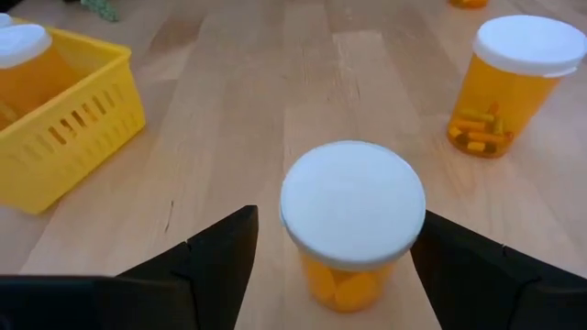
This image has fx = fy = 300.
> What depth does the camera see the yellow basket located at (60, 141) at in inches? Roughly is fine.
7 in
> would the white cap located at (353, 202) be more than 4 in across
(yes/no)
No
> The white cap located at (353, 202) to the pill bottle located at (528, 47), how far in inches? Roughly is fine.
5 in
